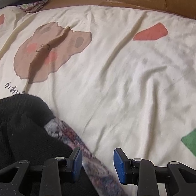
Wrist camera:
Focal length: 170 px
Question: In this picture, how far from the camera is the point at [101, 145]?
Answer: 22.5 cm

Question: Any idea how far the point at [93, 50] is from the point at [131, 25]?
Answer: 11.2 cm

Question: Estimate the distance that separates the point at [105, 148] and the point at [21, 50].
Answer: 34.3 cm

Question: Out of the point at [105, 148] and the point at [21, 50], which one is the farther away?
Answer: The point at [21, 50]

